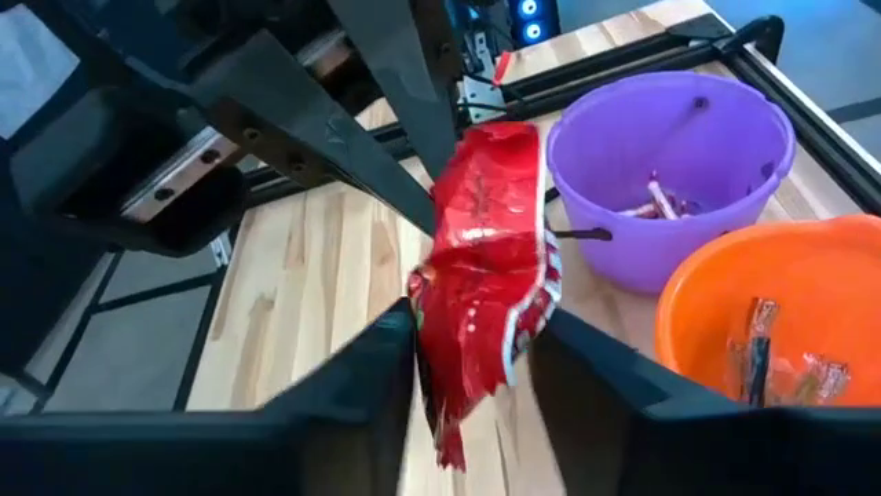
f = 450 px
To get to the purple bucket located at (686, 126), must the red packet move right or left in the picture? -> right
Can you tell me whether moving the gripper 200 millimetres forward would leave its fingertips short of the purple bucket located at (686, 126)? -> yes
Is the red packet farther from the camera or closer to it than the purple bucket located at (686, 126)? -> closer
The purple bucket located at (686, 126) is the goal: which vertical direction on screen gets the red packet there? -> up
